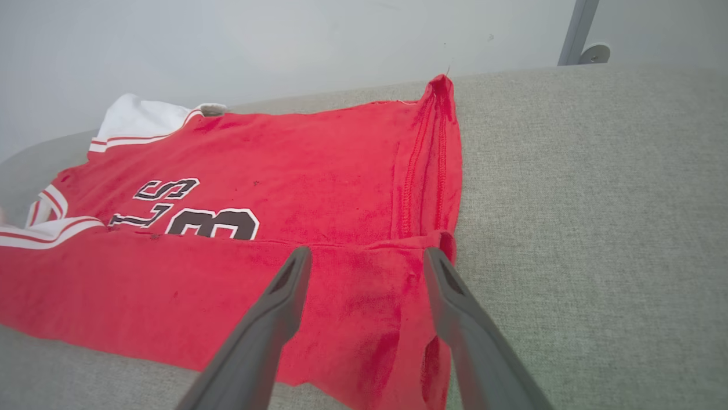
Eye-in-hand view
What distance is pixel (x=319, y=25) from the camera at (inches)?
16.7 inches

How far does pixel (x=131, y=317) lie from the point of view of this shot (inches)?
7.2 inches

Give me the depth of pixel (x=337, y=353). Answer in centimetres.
14.1 centimetres

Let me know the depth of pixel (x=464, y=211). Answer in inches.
7.6 inches

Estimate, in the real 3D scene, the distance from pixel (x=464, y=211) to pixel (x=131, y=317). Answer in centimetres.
23.2 centimetres

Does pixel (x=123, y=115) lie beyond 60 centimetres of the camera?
no

